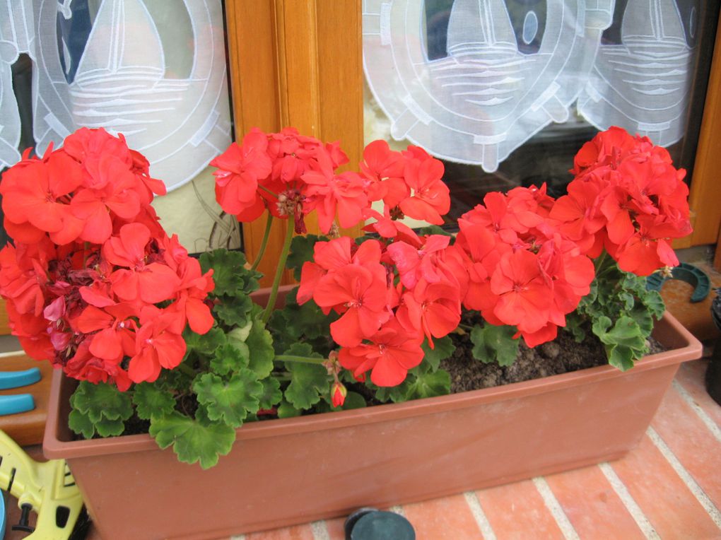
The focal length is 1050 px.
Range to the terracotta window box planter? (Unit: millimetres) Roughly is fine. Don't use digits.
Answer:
Nine hundred fourteen millimetres
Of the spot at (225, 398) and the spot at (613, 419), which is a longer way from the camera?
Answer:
The spot at (613, 419)
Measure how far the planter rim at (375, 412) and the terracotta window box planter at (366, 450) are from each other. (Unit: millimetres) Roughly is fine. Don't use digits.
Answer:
Forty-six millimetres
